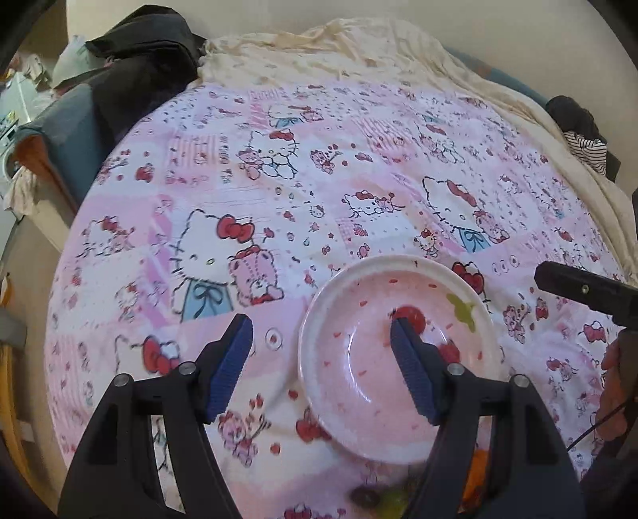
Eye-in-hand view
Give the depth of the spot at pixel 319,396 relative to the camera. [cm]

16.7 centimeters.

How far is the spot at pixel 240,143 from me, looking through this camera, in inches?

13.8 inches.

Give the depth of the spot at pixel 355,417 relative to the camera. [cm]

16.9 centimeters.

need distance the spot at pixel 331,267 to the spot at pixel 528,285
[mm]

270 millimeters.

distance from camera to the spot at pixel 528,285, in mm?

241 millimeters.

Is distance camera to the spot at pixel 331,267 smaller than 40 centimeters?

Yes.

